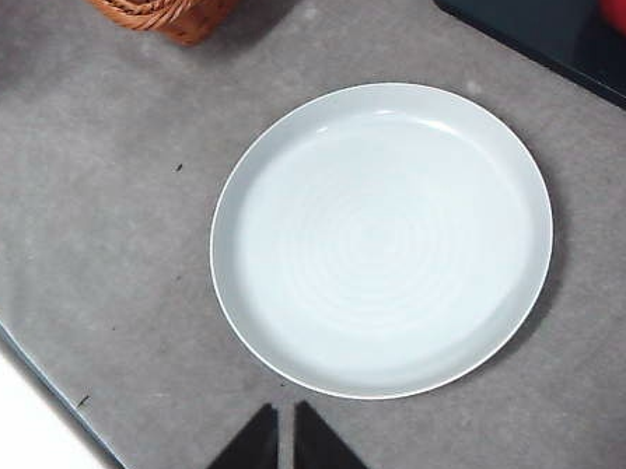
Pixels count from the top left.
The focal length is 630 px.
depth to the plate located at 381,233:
36.1 centimetres
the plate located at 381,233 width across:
18.5 centimetres
